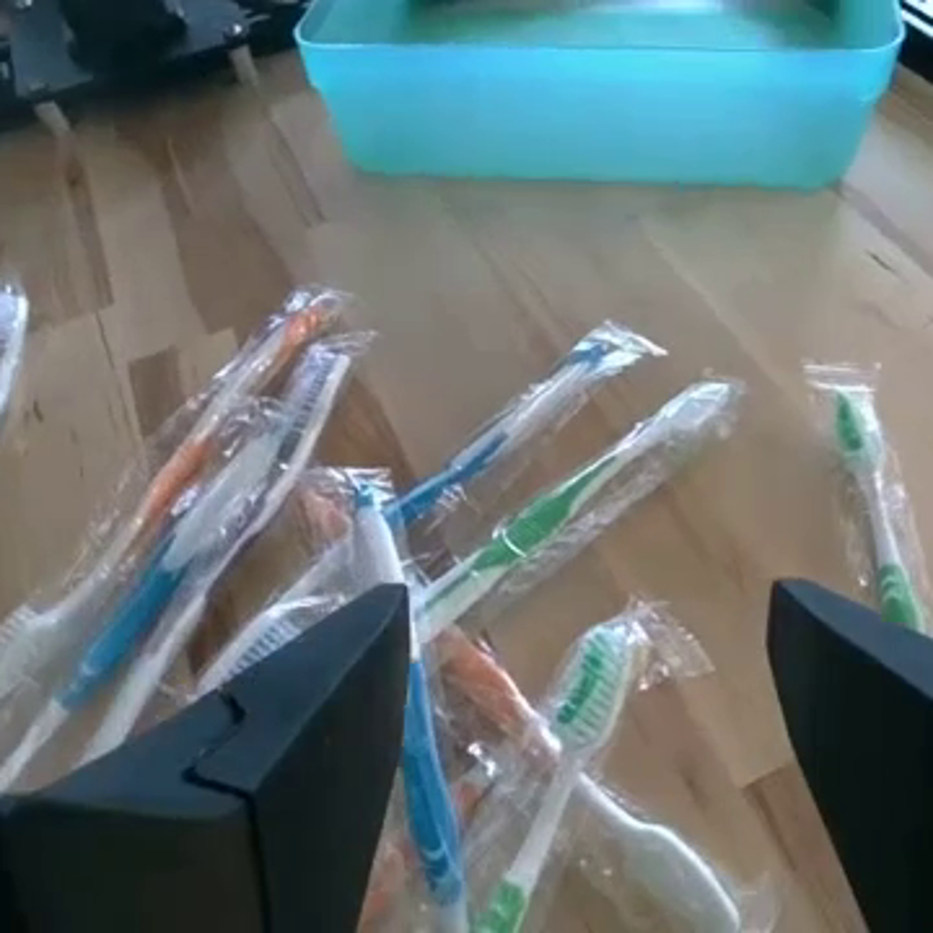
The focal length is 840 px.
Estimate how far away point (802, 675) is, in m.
0.10
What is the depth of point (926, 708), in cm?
7.2
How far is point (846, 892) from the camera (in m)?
0.20
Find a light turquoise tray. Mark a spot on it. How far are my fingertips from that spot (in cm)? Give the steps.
Where the fingertips would meet: at (608, 606), depth ≈ 10.9 cm
Light turquoise tray: at (677, 92), depth ≈ 34.3 cm
Ahead = object depth - fingertip depth = 34.3 - 10.9 = 23.4 cm
Right of the fingertips ≈ 5.1 cm
Down from the fingertips ≈ -17.1 cm
Straight-line distance = √(ahead² + right² + down²) = √(23.4² + 5.1² + (-17.1)²) = 29.4 cm
